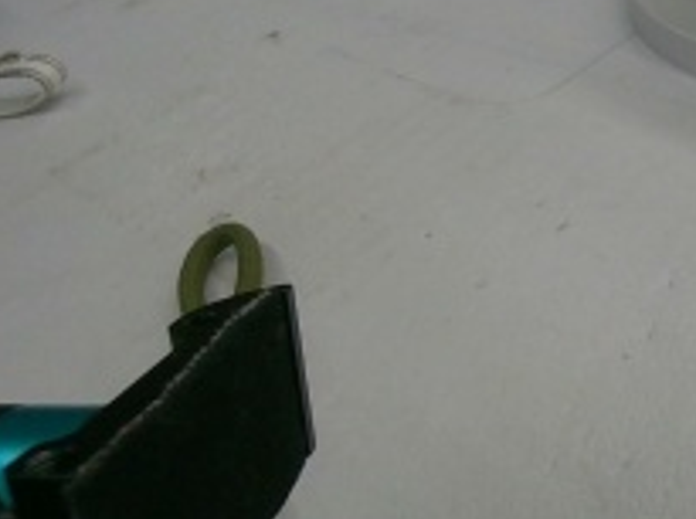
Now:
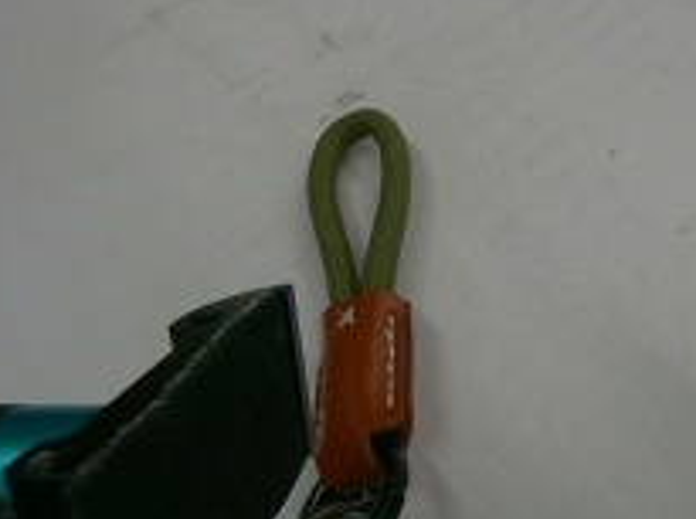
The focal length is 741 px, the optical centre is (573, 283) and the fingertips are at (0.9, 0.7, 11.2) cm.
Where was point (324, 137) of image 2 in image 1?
[193, 248]
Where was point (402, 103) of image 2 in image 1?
[261, 216]
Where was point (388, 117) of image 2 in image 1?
[246, 227]
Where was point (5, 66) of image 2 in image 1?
out of view
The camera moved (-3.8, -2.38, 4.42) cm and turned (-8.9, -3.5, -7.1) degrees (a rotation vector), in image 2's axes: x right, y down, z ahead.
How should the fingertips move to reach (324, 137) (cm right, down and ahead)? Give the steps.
Same point in image 1: (193, 248)
Lens distortion: small
Corrected for the turn = (193, 248) rotated by (8.9, 3.5, 7.1) degrees = (254, 90)
Parallax in x = 254 − 324 = -70 px
Pixels from centre = 254 − 573 = -319 px
Depth = (focal length × move right − pixels from centre × move ahead) / parallax = (741 × (-3.8) − (-319) × 4.42) / (-70) = (-2815.8 − (-1409.98)) / (-70) = -1405.82 / (-70) = 20.1 cm
Right of the camera = (x − centre x) × depth / focal length = (324 − 573) × 20.1 / 741 = -6.8 cm
Down from the camera = (y − centre y) × depth / focal length = (137 − 283) × 20.1 / 741 = -4.0 cm
From the fingertips = (right, down, depth) − fingertips = (-6.8, -4.0, 20.1) − (0.9, 0.7, 11.2) = (-7.7, -4.7, 8.9) cm
If I closed now, would that point be between the fingertips? no
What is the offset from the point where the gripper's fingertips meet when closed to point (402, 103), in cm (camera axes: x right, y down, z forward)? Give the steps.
Same point in image 1: (261, 216)
Lens distortion: small
Corrected for the turn = (261, 216) rotated by (8.9, 3.5, 7.1) degrees = (322, 65)
Parallax in x = 322 − 402 = -80 px
Pixels from centre = 322 − 573 = -251 px
Depth = (focal length × move right − pixels from centre × move ahead) / parallax = (741 × (-3.8) − (-251) × 4.42) / (-80) = (-2815.8 − (-1109.42)) / (-80) = -1706.38 / (-80) = 21.3 cm
Right of the camera = (x − centre x) × depth / focal length = (402 − 573) × 21.3 / 741 = -4.9 cm
Down from the camera = (y − centre y) × depth / focal length = (103 − 283) × 21.3 / 741 = -5.2 cm
From the fingertips = (right, down, depth) − fingertips = (-4.9, -5.2, 21.3) − (0.9, 0.7, 11.2) = (-5.8, -5.9, 10.1) cm
If I closed now, would that point be between the fingertips? no
